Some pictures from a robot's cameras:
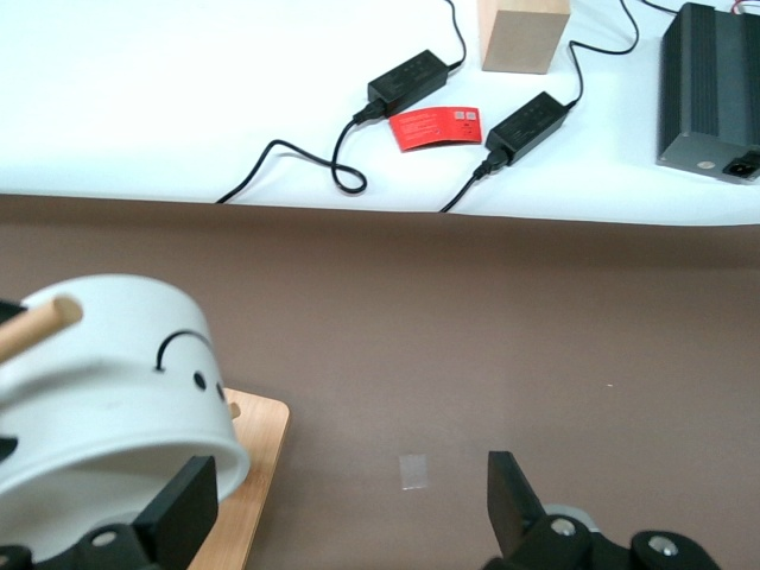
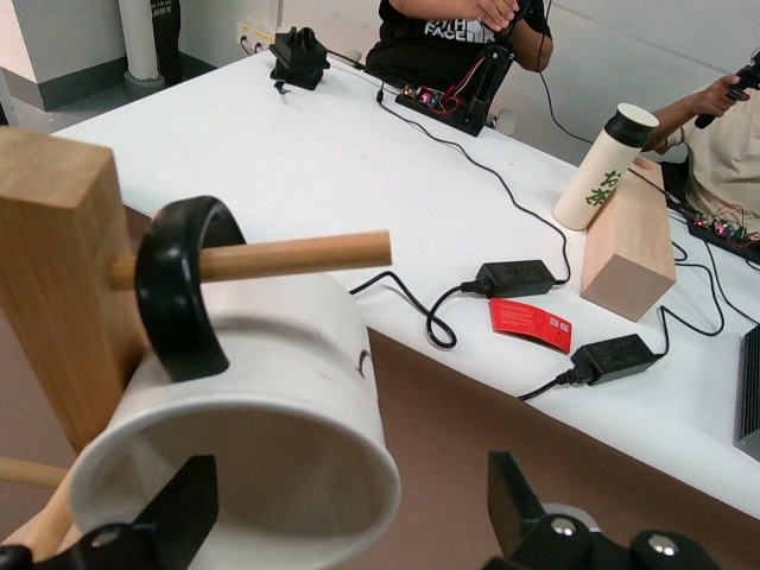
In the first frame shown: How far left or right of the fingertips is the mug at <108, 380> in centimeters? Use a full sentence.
The off-center distance of the mug at <108, 380> from the gripper centerline is 8.7 cm to the left.
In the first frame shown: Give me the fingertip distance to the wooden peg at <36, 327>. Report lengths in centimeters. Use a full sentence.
The gap from the gripper tips to the wooden peg at <36, 327> is around 10.8 cm.
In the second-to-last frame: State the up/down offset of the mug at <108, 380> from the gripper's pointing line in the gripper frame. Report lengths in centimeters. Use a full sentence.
Aligning the fingers with the mug at <108, 380>, as seen in the wrist camera, takes a vertical move of 3.1 cm up.
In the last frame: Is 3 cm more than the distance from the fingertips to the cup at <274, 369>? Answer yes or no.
No.
